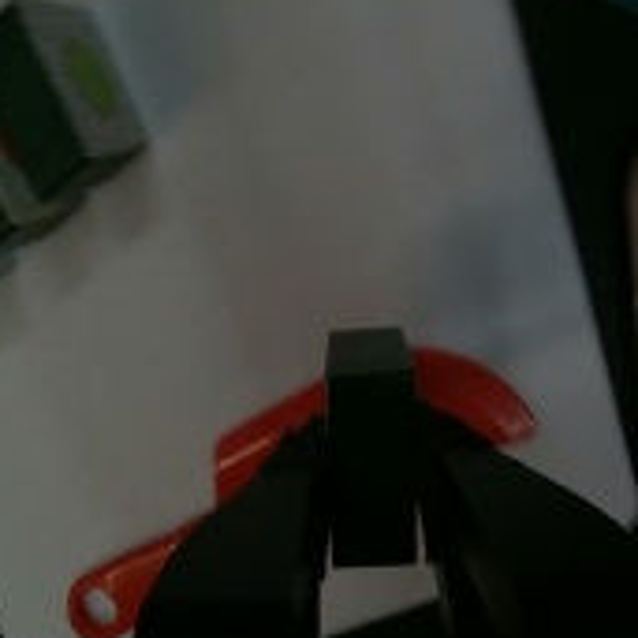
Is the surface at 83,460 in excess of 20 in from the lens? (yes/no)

No.

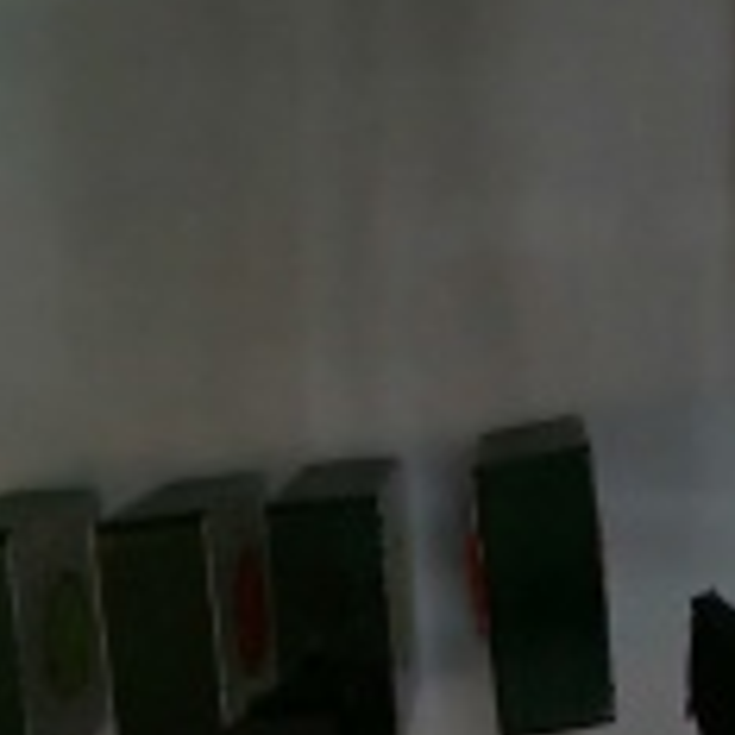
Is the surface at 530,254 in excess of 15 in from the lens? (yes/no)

No.

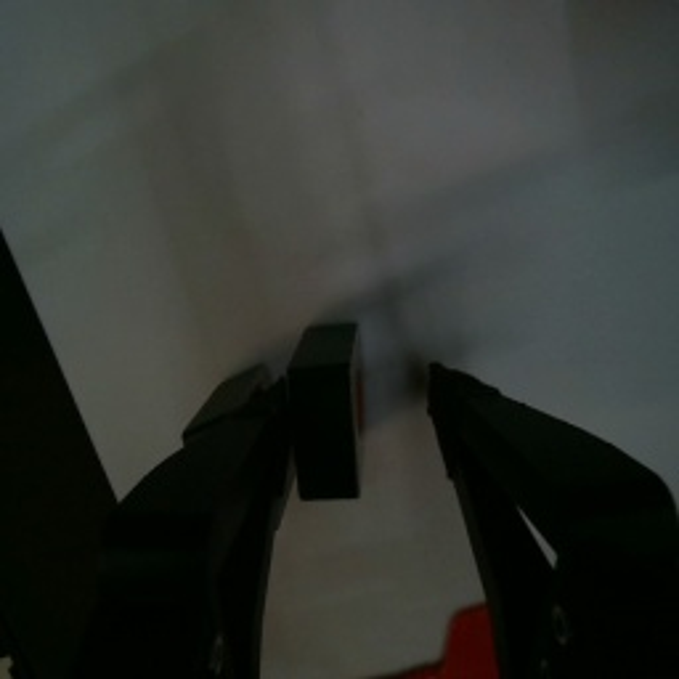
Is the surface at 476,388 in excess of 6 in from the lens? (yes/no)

No.

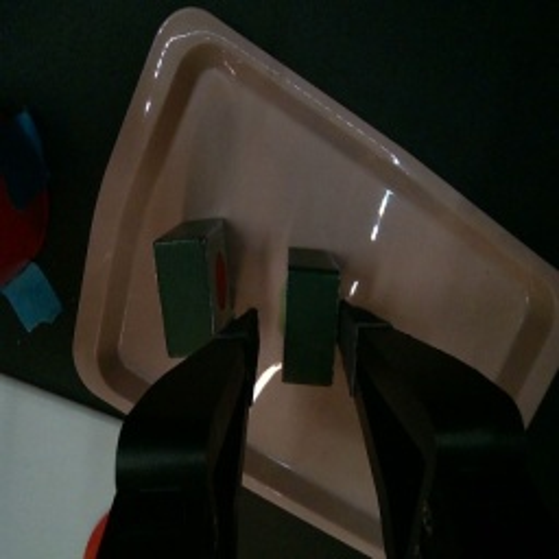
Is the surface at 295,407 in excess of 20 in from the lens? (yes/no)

No.

